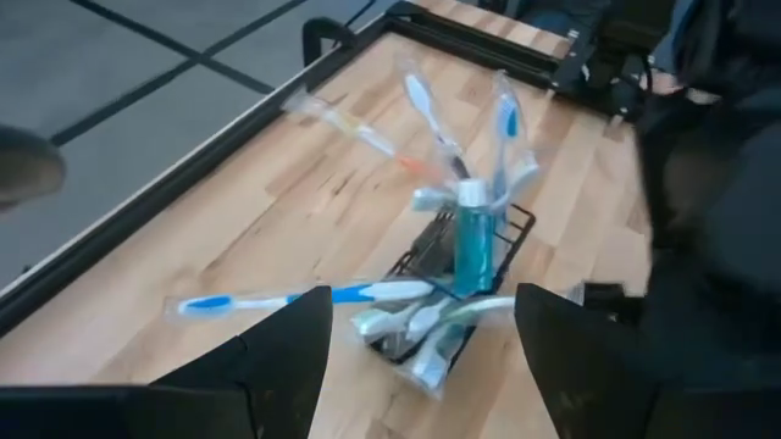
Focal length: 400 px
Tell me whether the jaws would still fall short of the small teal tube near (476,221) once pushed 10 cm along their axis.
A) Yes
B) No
A) Yes

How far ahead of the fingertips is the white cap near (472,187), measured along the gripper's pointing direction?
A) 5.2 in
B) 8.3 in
B) 8.3 in

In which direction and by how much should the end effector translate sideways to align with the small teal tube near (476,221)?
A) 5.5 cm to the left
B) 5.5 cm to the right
B) 5.5 cm to the right

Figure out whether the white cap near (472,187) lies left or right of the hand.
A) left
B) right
B) right

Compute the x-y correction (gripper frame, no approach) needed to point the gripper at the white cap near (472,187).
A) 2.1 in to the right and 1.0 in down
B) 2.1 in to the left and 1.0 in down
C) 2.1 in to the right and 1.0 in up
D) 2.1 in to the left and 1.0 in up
A) 2.1 in to the right and 1.0 in down

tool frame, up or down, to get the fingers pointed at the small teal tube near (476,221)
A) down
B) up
A) down

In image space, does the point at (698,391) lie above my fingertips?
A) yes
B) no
B) no

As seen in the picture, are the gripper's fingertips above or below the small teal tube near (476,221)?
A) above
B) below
B) below

